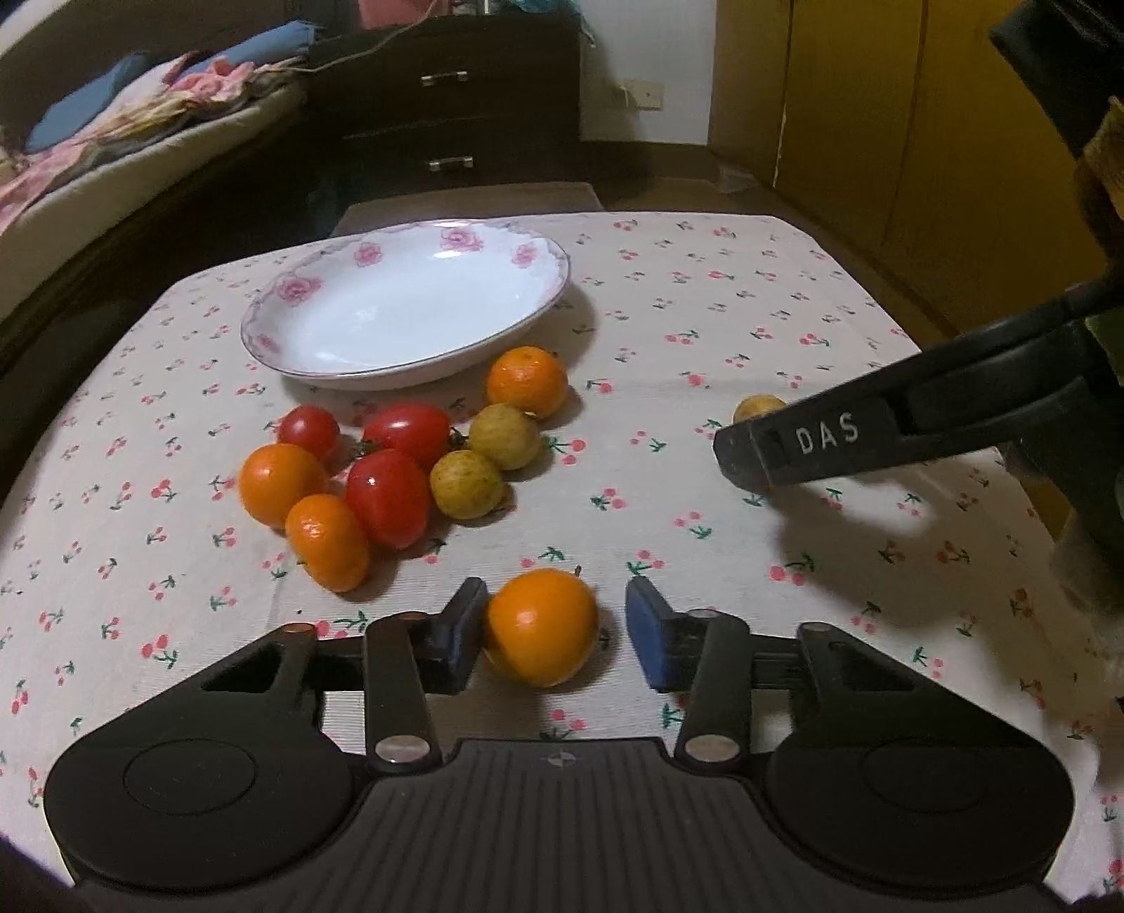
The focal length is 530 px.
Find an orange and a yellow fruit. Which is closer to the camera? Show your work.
Orange: at (540, 622), depth ≈ 13.8 cm
Yellow fruit: at (466, 483), depth ≈ 18.3 cm
Comparison: 13.8 < 18.3
Answer: orange
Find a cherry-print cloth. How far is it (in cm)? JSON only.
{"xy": [138, 572], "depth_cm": 17.1}
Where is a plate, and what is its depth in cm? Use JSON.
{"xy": [404, 305], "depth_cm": 29.6}
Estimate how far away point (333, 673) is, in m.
0.092
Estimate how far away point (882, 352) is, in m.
0.271
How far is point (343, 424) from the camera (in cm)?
23.3
